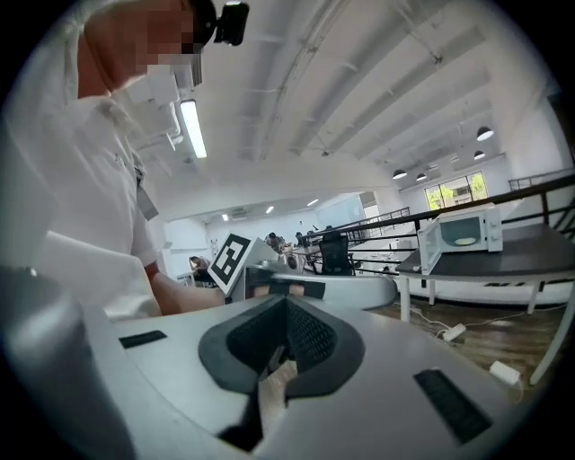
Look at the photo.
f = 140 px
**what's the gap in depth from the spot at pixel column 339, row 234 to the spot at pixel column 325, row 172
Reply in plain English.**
I'd say 2.34 meters.

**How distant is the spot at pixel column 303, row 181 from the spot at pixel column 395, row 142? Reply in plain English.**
Roughly 4.20 meters in a straight line.

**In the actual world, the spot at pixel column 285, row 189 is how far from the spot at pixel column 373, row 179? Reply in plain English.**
Just about 4.34 meters.

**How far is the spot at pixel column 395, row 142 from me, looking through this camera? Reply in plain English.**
Its depth is about 3.97 meters.

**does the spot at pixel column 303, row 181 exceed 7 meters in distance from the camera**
no

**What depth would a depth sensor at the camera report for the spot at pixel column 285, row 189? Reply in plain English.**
I'd say 4.21 meters.

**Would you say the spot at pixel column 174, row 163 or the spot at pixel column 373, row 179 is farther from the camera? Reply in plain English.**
I think the spot at pixel column 373, row 179.

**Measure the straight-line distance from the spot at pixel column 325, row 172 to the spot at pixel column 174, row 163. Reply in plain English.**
Approximately 4.85 meters.

